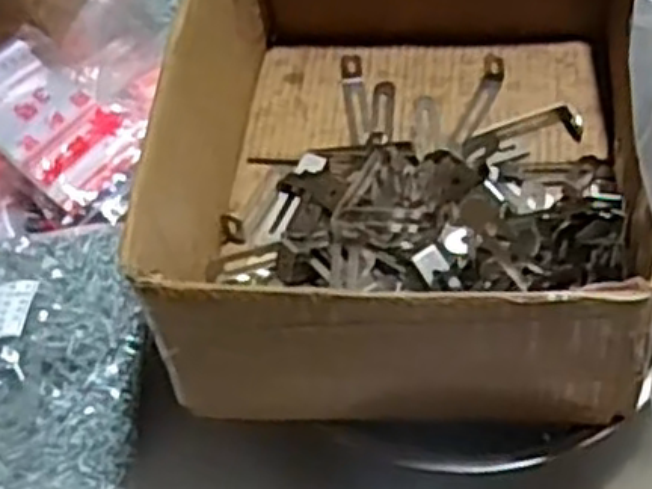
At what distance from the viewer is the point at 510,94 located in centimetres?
66.6

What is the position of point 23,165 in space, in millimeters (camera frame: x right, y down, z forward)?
(-209, -55, 732)

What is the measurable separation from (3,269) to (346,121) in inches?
9.21

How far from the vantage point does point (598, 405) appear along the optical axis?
50.1 centimetres

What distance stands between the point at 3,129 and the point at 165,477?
0.29 meters

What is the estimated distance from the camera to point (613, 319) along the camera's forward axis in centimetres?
43.5

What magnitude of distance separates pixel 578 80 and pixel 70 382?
0.38 m

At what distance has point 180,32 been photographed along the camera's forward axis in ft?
1.84

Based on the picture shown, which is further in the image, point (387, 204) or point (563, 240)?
point (387, 204)

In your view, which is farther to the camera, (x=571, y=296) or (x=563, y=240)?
(x=563, y=240)

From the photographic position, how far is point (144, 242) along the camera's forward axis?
0.49m

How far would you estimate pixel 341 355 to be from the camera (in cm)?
48.7

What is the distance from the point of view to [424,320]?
44.4cm

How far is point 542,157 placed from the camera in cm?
63.0

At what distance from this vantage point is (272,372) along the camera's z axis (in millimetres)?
508

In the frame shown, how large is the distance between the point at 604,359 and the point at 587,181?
182 mm

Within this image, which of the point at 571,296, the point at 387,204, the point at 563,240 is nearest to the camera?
the point at 571,296

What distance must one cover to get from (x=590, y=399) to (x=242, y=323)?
0.579 ft

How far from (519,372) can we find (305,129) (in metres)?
0.26

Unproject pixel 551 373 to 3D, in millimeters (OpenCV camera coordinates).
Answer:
(108, 62, 472)

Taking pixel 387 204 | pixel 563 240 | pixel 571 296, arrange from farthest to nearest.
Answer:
pixel 387 204 → pixel 563 240 → pixel 571 296

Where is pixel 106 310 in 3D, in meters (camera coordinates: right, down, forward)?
(-0.134, 0.041, 0.636)
